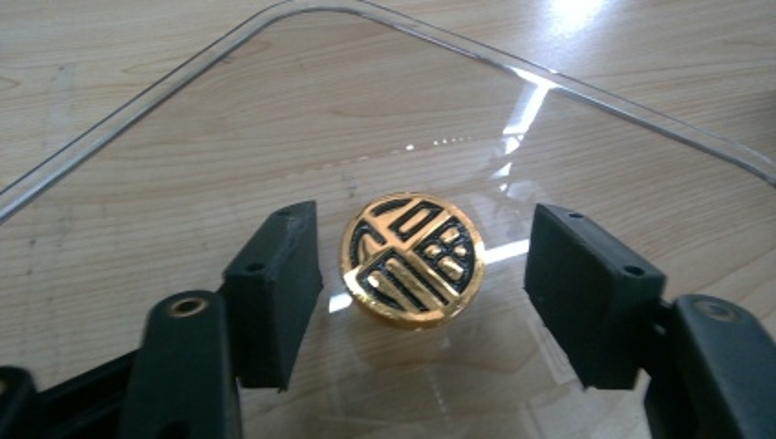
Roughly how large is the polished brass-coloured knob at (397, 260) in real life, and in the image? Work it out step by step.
Actual span ≈ 3.2 cm
Opposite edges: (341, 260), (482, 260)
Apparent span = 482 - 341 = 141 px
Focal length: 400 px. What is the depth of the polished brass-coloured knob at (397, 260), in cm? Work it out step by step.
Distance = focal length × actual span / apparent span = 400 × 3.2 / 141 = 9.1 cm
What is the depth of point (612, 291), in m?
0.068
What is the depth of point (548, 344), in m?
0.114
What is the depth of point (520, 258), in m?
0.129
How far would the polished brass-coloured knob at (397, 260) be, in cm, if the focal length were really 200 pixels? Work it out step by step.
Distance = focal length × actual span / apparent span = 200 × 3.2 / 141 = 4.5 cm
